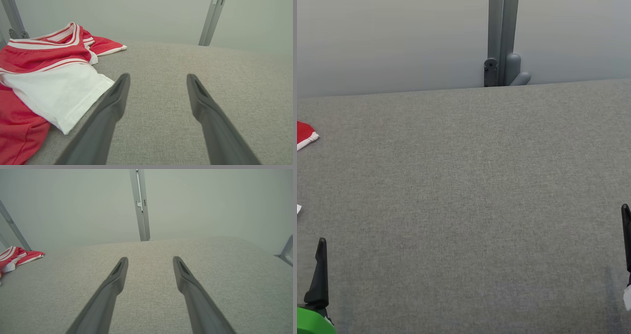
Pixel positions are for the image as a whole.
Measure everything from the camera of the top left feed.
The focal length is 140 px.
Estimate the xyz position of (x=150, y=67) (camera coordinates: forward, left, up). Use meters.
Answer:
(0.319, -0.010, 0.034)

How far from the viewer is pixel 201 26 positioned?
632 mm

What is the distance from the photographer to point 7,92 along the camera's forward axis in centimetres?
18.5

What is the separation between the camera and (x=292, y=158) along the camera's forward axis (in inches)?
7.40

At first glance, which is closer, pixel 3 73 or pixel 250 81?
pixel 3 73

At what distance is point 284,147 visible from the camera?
0.199m

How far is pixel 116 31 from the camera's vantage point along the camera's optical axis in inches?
26.57

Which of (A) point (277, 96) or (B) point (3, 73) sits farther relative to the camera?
(A) point (277, 96)

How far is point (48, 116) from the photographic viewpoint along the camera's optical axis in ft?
0.602

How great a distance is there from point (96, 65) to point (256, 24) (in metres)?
0.682

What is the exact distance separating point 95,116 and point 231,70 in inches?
13.82

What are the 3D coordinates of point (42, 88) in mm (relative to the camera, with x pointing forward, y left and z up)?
(201, 144, -8)

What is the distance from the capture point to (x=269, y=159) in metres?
0.188

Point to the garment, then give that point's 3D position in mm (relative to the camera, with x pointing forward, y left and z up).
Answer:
(33,81), at (201, 158, 2)

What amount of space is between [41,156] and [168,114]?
0.174 meters

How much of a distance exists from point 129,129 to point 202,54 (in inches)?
11.40

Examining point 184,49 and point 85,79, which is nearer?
point 85,79

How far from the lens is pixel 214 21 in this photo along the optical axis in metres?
0.595
